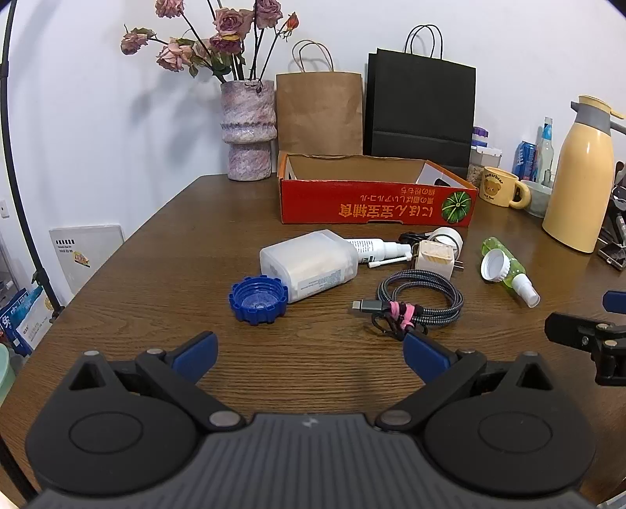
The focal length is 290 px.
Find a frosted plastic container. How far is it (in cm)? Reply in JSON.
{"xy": [313, 262], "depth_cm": 28.2}
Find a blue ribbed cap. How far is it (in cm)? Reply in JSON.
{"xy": [257, 299], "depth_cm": 26.4}
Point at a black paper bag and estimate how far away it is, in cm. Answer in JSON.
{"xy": [418, 100], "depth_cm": 55.8}
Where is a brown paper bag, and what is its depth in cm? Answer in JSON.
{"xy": [318, 107], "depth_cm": 61.8}
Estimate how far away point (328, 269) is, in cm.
28.4
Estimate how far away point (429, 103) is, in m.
0.560
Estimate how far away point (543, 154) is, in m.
0.646
